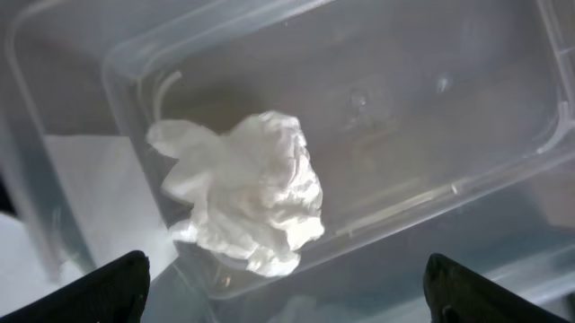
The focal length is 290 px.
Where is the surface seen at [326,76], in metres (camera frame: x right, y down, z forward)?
(0.030, -0.060, 0.209)

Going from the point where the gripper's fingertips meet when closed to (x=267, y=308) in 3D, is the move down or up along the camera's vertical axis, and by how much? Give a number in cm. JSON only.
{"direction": "down", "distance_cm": 7.4}

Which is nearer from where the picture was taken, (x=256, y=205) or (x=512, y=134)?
(x=256, y=205)

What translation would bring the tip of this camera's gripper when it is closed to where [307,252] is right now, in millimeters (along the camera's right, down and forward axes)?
(17, 32, 117)

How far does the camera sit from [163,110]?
0.20 metres

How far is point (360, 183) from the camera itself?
212 millimetres

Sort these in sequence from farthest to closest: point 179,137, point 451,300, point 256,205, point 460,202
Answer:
point 460,202 → point 179,137 → point 256,205 → point 451,300

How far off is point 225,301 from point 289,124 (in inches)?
5.37

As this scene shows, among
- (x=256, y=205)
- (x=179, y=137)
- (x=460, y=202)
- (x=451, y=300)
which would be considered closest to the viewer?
(x=451, y=300)

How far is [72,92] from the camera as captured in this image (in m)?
0.15

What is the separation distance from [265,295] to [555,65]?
0.27 m

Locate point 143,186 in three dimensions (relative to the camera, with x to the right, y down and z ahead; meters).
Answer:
(-0.084, 0.015, 0.172)

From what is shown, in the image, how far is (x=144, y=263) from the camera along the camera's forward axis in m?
0.09

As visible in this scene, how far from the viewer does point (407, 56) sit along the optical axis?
210 millimetres

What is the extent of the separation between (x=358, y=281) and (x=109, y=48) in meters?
0.23

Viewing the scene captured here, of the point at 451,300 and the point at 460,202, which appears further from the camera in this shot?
the point at 460,202

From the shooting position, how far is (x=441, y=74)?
21.1 cm

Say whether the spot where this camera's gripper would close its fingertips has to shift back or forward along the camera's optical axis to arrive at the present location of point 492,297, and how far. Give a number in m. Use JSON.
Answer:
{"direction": "back", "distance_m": 0.030}

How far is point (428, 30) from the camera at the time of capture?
21.0 cm

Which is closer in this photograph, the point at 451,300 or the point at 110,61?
the point at 451,300

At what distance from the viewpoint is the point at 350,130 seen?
0.21 meters

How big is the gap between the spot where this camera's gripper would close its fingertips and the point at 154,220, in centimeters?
10.9

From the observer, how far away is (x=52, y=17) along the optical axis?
4.96 inches

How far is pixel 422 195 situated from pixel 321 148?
8.3 centimetres

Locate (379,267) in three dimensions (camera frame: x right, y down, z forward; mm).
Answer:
(70, 80, 216)

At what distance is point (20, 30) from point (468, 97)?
0.26 metres

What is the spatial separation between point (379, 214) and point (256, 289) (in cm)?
10.4
